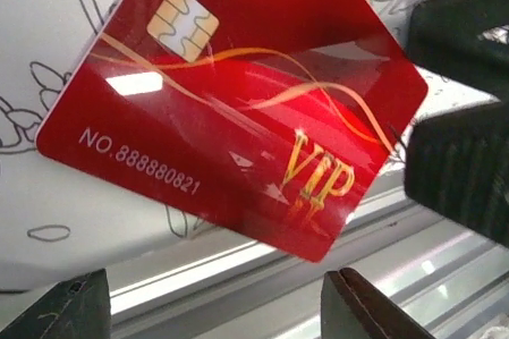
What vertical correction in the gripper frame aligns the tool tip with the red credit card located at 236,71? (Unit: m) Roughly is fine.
Shift 0.04 m up.
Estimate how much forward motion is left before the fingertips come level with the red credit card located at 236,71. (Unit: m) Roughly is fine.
Around 0.01 m to go.
